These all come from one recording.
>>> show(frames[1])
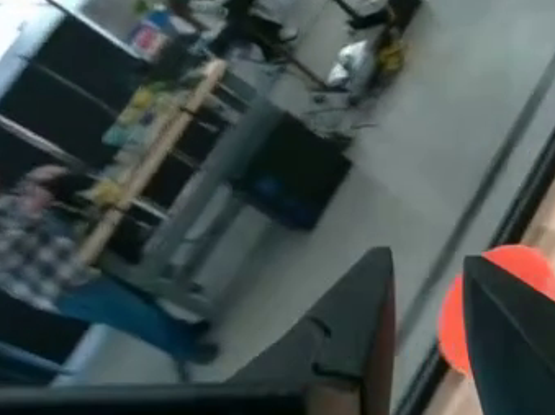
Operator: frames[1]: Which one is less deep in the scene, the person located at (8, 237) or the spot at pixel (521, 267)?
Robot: The spot at pixel (521, 267)
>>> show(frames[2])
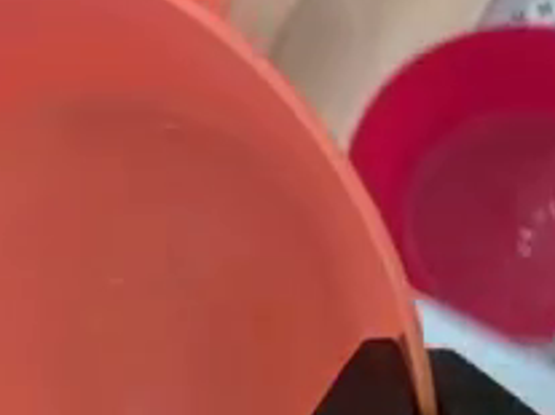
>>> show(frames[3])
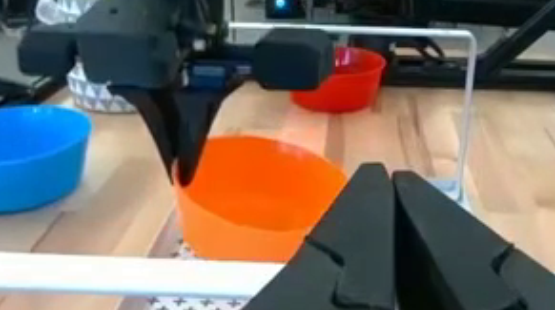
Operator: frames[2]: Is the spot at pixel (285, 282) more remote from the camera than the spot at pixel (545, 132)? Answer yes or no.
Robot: No
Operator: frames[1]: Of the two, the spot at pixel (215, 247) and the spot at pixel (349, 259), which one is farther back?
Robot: The spot at pixel (215, 247)
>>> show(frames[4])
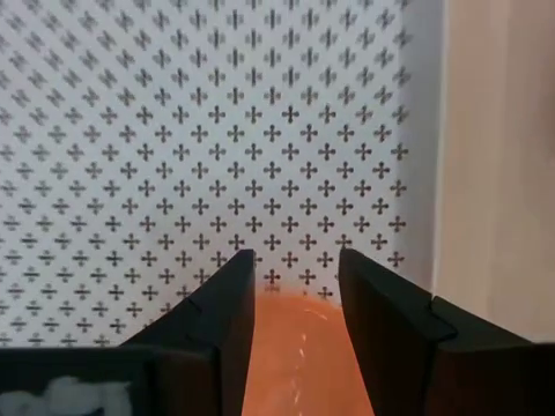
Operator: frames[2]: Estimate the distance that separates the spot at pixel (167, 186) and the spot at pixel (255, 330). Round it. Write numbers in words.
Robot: Three centimetres
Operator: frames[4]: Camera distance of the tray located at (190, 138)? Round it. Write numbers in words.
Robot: Seventeen centimetres
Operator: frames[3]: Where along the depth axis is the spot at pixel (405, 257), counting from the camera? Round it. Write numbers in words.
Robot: Nine centimetres
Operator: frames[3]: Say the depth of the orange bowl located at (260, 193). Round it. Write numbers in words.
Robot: Forty-four centimetres
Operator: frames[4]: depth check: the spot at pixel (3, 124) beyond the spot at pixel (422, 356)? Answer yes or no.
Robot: Yes
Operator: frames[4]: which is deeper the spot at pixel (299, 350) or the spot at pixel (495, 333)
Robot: The spot at pixel (299, 350)
